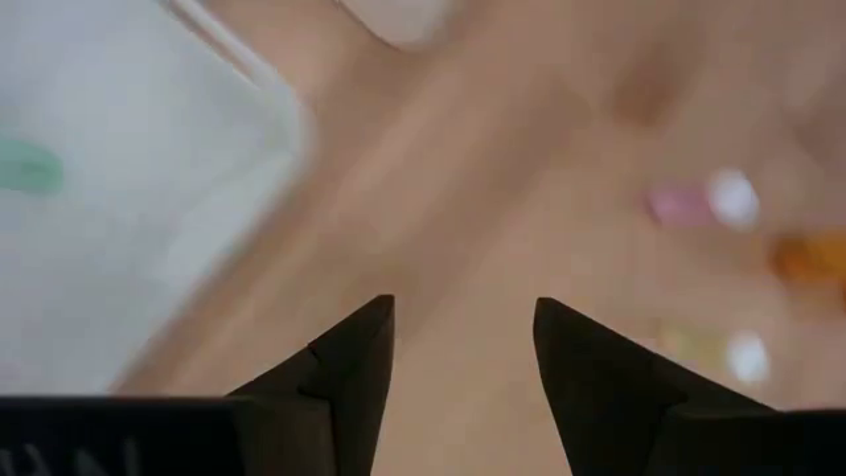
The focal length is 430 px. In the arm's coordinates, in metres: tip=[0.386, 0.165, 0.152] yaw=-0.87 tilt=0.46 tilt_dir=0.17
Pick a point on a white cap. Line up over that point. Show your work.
White cap: at (732, 197)
Where the gripper would land: (382, 285)
Offset right in the picture ≈ 0.199 m
Offset up in the picture ≈ 0.052 m
Picture right, in the arm's axes = (cos(yaw), sin(yaw)) = (cos(-0.87), sin(-0.87)) = (0.645, -0.764)
Picture up, in the arm's axes = (-sin(yaw), cos(yaw)) = (0.764, 0.645)
Move = offset right · picture right + offset up · picture up = 0.199 · (0.645, -0.764) + 0.052 · (0.764, 0.645) = (0.168, -0.118) m
Goal = tip + move = (0.386, 0.165) + (0.168, -0.118) = (0.554, 0.047) m
Distance to move = √(0.168² + (-0.118)²) = 0.205 m
Already lined up (within 0.02 m)? 0.205 ≥ 0.02, so no
